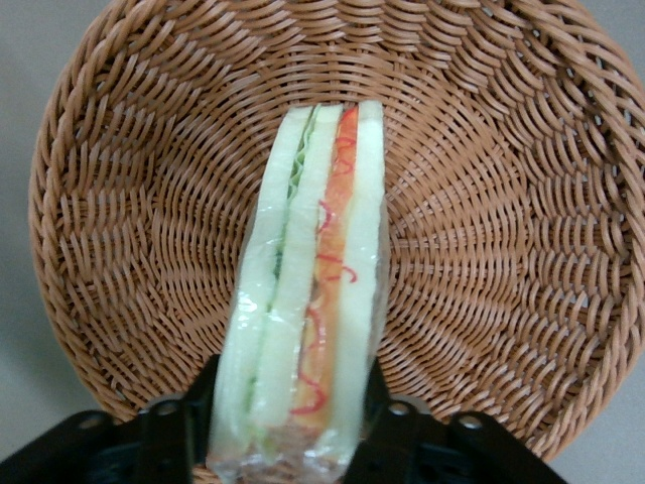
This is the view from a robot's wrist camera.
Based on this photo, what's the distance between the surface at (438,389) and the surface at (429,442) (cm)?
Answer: 14.1
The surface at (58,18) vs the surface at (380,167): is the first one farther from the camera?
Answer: yes
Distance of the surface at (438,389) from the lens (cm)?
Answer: 23.6
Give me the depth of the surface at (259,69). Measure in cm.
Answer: 19.9
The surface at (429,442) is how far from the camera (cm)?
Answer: 10.5
